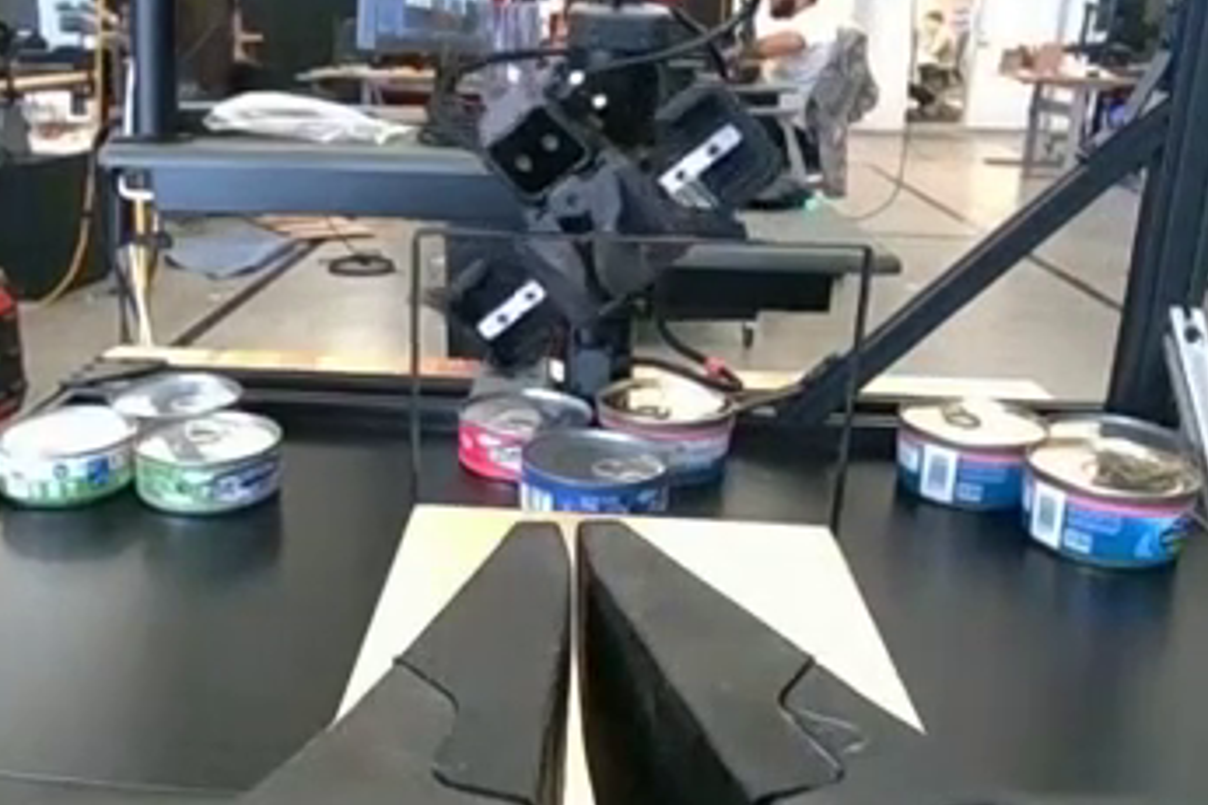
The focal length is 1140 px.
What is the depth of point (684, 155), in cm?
56.7
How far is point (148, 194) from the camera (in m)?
1.156
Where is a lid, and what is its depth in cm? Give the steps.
Pixel: (229, 439)
Opposite edges: (138, 452), (279, 429)
Span in the image = sqrt((279 - 138)**2 + (452 - 429)**2) = 143 px
Physical span ~ 8.3 cm
Depth = focal length * physical span / span in the image = 1140 * 8.3 / 143 = 66.2 cm
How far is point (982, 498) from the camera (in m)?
0.663
